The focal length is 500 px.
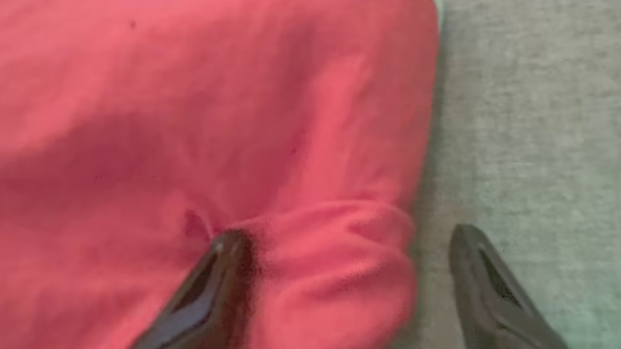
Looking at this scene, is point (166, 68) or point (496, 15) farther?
point (496, 15)

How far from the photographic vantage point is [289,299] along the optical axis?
0.084 m

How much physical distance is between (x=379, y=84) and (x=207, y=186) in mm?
39

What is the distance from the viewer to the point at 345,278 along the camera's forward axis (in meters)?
0.083

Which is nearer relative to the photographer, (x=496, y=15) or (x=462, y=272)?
(x=462, y=272)

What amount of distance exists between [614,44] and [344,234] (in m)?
0.075

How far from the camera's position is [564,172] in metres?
0.096

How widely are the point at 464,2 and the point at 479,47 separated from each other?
1.8 centimetres

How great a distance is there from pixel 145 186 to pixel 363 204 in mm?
43

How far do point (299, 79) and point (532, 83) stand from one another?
0.053m

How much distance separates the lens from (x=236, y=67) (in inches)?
3.82

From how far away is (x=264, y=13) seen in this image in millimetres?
97

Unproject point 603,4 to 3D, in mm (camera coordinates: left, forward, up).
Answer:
(-68, 114, 40)

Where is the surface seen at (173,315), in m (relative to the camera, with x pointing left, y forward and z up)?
(0.022, 0.083, -0.023)

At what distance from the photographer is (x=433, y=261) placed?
0.322 feet

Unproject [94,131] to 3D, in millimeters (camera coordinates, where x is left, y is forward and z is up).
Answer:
(40, 96, 8)

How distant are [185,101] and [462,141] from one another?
0.193 ft

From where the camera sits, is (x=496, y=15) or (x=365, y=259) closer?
(x=365, y=259)

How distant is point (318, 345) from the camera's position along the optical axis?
7.7 centimetres

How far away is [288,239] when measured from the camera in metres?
0.094

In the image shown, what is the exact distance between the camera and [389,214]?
0.290 feet
